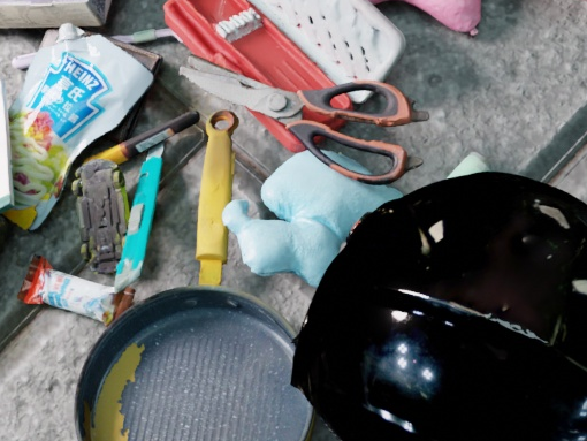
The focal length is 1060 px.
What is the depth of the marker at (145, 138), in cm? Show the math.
Opposite edges: (89, 161), (196, 111)
Real span across the line of sight ≈ 11.0 cm
Span in the image = √((196 − 89)² + (161 − 111)²) = 118 px
Depth = focal length × real span / span in the image = 1060 × 11.0 / 118 = 98.8 cm
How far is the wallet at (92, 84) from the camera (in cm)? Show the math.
Opposite edges: (108, 38), (61, 157)
Real span across the line of sight ≈ 12.4 cm
Span in the image = √((108 − 61)² + (157 − 38)²) = 128 px
Depth = focal length × real span / span in the image = 1060 × 12.4 / 128 = 102.7 cm
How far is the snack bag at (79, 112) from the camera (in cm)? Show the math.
Opposite edges: (154, 59), (20, 228)
Real span across the line of sight ≈ 20.3 cm
Span in the image = √((154 − 20)² + (228 − 59)²) = 216 px
Depth = focal length × real span / span in the image = 1060 × 20.3 / 216 = 99.6 cm
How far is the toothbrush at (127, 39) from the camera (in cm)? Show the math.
Opposite edges: (12, 63), (173, 32)
Real span across the line of sight ≈ 16.2 cm
Span in the image = √((173 − 12)² + (63 − 32)²) = 164 px
Depth = focal length × real span / span in the image = 1060 × 16.2 / 164 = 104.7 cm
